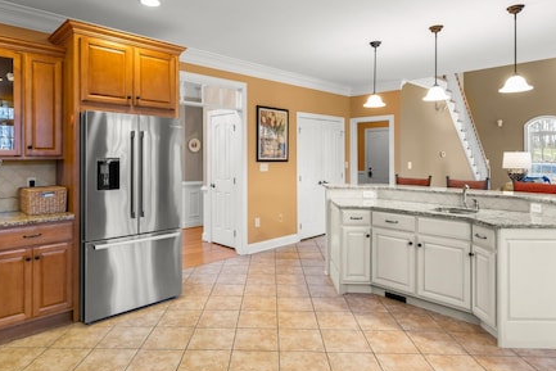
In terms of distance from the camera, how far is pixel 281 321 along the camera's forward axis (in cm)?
317

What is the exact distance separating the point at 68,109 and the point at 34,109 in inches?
10.5

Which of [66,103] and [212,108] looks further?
[212,108]

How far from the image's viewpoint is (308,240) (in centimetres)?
615

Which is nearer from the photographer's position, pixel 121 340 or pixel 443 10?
pixel 121 340

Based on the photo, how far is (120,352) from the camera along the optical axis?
2.63 meters

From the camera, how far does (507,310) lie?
9.16ft

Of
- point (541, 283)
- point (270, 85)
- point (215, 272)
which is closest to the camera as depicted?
point (541, 283)

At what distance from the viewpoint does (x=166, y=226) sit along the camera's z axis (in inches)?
136

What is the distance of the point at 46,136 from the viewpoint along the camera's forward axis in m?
3.04

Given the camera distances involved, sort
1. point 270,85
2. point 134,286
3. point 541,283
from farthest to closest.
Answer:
point 270,85 → point 134,286 → point 541,283

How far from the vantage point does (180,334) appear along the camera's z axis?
2906 millimetres

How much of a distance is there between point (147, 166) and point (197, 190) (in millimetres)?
3975

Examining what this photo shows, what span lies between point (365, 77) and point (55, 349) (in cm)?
535

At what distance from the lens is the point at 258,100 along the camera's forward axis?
528 cm

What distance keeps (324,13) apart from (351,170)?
12.6ft

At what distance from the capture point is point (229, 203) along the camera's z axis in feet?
18.0

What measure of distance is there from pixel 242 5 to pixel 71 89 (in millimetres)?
1592

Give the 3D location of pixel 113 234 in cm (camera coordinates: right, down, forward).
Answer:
(-139, 41, 311)

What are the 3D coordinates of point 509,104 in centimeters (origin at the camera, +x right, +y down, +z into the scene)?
(583, -207, 963)

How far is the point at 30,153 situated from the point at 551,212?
165 inches

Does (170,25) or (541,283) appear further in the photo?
(170,25)

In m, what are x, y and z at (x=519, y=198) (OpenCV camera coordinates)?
(2.02, 0.10, 3.24)
